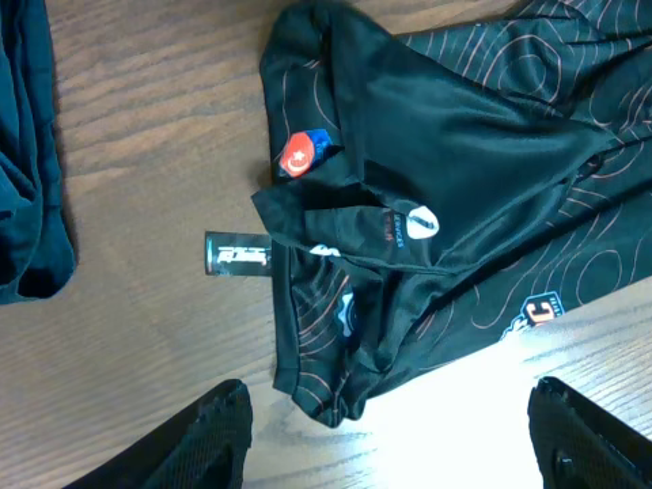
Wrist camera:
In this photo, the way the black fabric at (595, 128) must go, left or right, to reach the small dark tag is left.
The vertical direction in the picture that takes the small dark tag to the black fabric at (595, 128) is up.
